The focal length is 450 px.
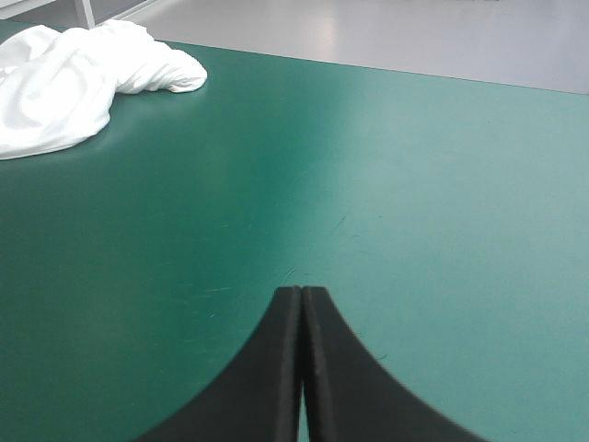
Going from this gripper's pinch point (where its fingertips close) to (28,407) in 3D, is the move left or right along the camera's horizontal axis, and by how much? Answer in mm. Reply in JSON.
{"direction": "left", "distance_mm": 168}

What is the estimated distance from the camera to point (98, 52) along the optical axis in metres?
0.617

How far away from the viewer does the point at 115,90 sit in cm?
62.9

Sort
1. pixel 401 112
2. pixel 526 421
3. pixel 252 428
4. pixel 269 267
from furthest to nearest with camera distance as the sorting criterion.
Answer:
pixel 401 112 > pixel 269 267 > pixel 526 421 > pixel 252 428

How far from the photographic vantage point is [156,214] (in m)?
0.445

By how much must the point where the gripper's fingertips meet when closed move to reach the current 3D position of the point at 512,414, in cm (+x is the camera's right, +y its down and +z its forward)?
(13.7, 10.5, 16.9)

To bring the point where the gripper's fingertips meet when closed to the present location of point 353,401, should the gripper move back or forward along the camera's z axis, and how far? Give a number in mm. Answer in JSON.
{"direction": "back", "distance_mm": 53}

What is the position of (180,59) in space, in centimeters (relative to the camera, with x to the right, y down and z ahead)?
(-16.5, -20.5, 67.0)

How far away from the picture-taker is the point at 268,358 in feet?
0.272

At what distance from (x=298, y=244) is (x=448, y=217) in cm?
15.4

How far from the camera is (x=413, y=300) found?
36.4 cm

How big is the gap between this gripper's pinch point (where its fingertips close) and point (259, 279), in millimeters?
261

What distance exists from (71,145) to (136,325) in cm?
29.5

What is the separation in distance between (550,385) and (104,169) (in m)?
0.458

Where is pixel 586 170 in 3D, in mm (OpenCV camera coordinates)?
(334, -33, 523)

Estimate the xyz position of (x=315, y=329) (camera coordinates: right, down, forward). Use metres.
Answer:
(0.004, 0.027, 0.094)

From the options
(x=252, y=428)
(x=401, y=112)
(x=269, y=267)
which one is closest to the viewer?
(x=252, y=428)

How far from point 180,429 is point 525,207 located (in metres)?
0.476

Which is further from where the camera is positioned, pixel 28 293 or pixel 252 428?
pixel 28 293

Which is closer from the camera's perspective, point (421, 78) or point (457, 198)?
point (457, 198)

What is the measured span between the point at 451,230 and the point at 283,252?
0.533 feet

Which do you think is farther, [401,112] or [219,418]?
[401,112]

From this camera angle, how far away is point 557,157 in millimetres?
544

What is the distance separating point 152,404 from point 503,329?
0.255 m

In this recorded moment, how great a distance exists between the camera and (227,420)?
0.208 feet

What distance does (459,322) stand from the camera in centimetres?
34.8

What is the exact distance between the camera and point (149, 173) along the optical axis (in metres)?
0.501
